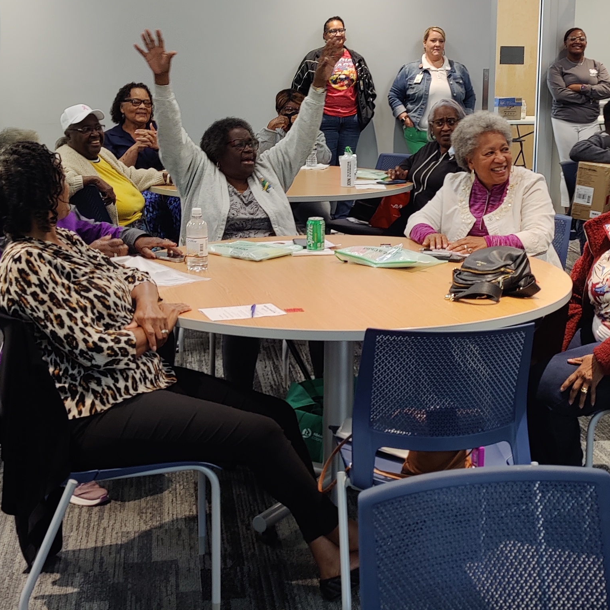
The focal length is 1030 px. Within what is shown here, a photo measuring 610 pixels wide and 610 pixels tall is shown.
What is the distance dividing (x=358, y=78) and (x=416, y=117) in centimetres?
70

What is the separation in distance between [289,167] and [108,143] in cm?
189

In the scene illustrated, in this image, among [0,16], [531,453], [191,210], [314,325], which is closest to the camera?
[314,325]

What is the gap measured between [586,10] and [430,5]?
167cm

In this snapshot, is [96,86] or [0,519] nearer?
[0,519]

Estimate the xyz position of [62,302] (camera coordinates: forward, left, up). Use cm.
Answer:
(266, 62, 1)

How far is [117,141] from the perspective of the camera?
6392 mm

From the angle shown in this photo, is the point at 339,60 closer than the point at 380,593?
No

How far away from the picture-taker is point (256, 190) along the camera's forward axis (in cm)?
455

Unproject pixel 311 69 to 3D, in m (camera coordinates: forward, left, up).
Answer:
(9.03, -0.06, 2.09)

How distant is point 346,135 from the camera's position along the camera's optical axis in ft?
30.2

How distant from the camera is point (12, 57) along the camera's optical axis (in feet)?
29.6

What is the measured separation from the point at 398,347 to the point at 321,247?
146 cm

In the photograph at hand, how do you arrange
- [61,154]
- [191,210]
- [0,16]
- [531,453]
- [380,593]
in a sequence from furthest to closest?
[0,16] → [61,154] → [191,210] → [531,453] → [380,593]

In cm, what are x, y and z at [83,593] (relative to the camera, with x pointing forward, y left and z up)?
(315, 66, -86)

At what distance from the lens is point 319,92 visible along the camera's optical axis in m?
4.77

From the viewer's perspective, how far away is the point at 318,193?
5.61m

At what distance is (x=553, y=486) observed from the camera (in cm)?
164

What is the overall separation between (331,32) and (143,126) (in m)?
3.08

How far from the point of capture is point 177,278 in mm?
3488

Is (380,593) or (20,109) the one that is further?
(20,109)

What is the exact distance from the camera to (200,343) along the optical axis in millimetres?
5881

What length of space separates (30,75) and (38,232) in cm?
675
